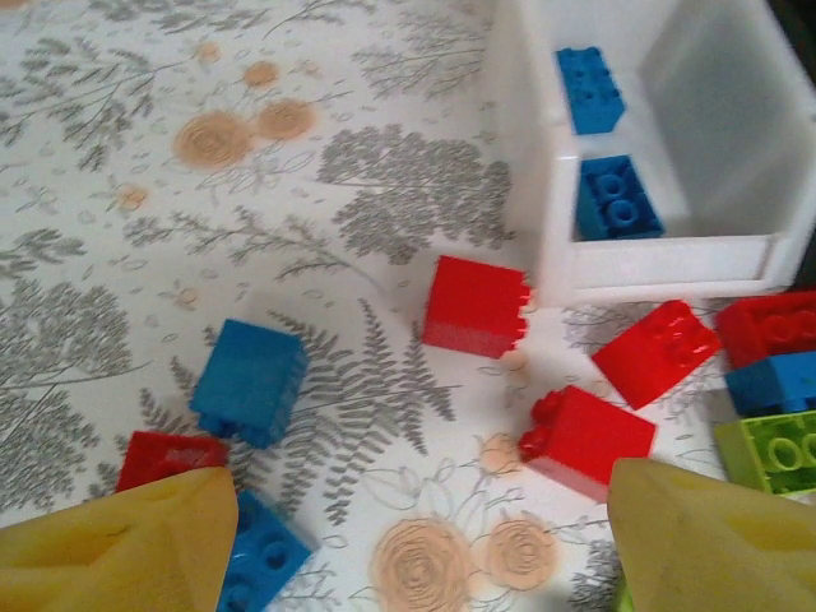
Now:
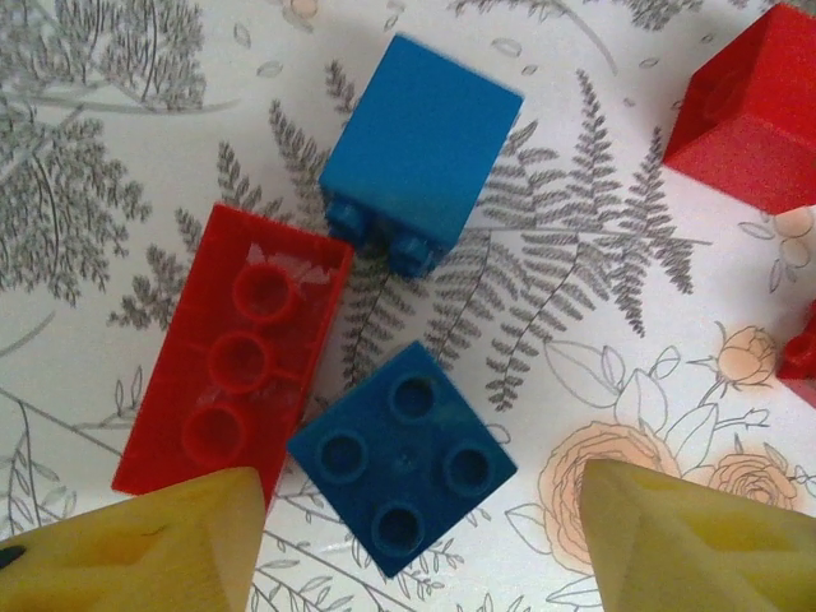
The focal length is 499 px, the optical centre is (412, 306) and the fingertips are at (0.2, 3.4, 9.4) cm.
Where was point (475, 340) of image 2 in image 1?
[315, 481]
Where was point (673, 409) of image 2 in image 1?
[456, 500]
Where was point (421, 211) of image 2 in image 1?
[247, 413]
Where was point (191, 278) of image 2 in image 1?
[120, 479]
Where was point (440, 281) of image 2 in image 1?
[287, 446]
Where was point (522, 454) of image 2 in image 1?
[355, 553]
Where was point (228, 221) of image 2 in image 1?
[141, 440]
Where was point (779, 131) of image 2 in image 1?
[459, 327]
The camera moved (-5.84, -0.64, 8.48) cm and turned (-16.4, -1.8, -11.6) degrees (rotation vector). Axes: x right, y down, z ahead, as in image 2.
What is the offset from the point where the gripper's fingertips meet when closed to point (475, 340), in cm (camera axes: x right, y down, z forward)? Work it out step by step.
Same point in image 1: (315, 481)
Lens distortion: small
Corrected for the turn = (315, 481) rotated by (16.4, 1.8, 11.6) degrees = (318, 312)
Parallax in x = 318 - 475 = -157 px
Pixels from centre = 318 - 412 = -94 px
Depth = (focal length * move right - pixels from centre * move ahead) / parallax = (499 * (-5.84) - (-94) * 8.48) / (-157) = (-2914.16 - (-797.12)) / (-157) = -2117.04 / (-157) = 13.5 cm
Right of the camera = (x - centre x) * depth / focal length = (475 - 412) * 13.5 / 499 = 1.7 cm
Down from the camera = (y - centre y) * depth / focal length = (340 - 306) * 13.5 / 499 = 0.9 cm
From the fingertips = (right, down, depth) - fingertips = (1.7, 0.9, 13.5) - (0.2, 3.4, 9.4) = (1.5, -2.5, 4.1) cm
Would closing now pinch that exact spot? no
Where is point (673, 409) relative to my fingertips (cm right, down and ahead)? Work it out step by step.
Same point in image 1: (456, 500)
Lens distortion: small
Corrected for the turn = (456, 500) rotated by (16.4, 1.8, 11.6) degrees = (445, 355)
Parallax in x = 445 - 673 = -228 px
Pixels from centre = 445 - 412 = 33 px
Depth = (focal length * move right - pixels from centre * move ahead) / parallax = (499 * (-5.84) - 33 * 8.48) / (-228) = (-2914.16 - 279.84) / (-228) = -3194 / (-228) = 14.0 cm
Right of the camera = (x - centre x) * depth / focal length = (673 - 412) * 14.0 / 499 = 7.3 cm
Down from the camera = (y - centre y) * depth / focal length = (409 - 306) * 14.0 / 499 = 2.9 cm
From the fingertips = (right, down, depth) - fingertips = (7.3, 2.9, 14.0) - (0.2, 3.4, 9.4) = (7.1, -0.5, 4.6) cm
Would closing now pinch that exact spot? no
